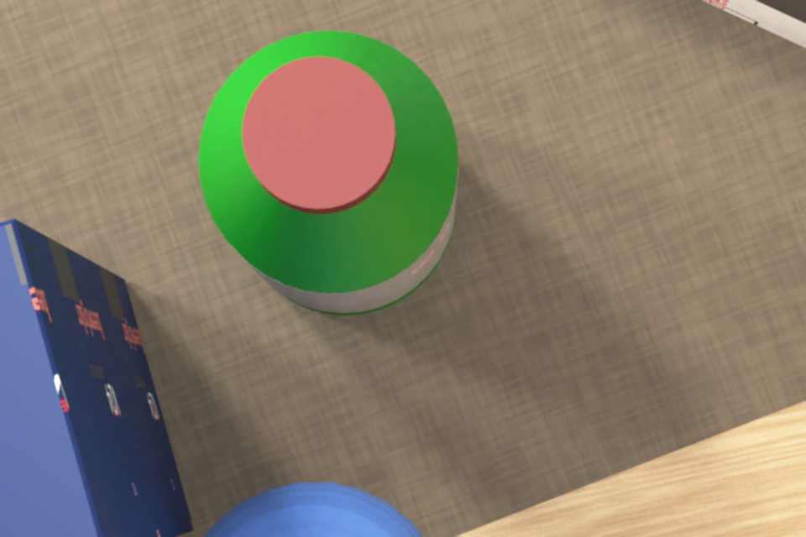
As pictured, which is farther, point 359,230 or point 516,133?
point 516,133

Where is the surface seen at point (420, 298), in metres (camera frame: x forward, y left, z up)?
(0.729, -0.004, -0.008)

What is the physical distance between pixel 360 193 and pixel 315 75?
0.025m

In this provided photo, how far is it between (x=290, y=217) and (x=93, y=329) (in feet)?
0.205

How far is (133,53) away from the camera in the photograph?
0.734m

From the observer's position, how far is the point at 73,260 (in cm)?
62.1

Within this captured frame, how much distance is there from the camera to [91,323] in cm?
62.0

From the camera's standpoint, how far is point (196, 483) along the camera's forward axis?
28.60 inches

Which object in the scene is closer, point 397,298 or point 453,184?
point 453,184

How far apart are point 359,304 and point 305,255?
83 mm

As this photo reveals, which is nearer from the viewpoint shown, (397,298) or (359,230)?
(359,230)

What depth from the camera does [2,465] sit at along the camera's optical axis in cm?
53.5

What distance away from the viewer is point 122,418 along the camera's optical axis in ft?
2.067

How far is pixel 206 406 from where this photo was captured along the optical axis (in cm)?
72.8

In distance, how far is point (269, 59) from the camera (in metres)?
0.604

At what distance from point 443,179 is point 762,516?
16.7 cm

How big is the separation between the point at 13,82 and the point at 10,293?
20.5 cm

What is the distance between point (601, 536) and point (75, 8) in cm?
19.0

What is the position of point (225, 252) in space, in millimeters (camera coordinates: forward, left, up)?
(730, 45, 4)

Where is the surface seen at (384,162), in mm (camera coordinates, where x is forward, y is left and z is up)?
(560, 4, 21)

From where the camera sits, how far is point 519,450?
0.726 meters
